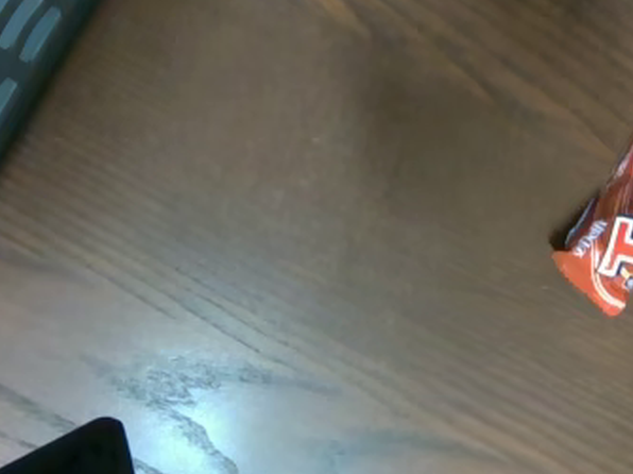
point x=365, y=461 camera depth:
33.5 centimetres
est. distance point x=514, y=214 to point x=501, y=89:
7.1 centimetres
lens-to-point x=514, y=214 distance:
33.3 centimetres
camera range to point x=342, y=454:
33.5 centimetres
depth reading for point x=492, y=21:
33.4 centimetres
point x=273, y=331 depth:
33.7 centimetres
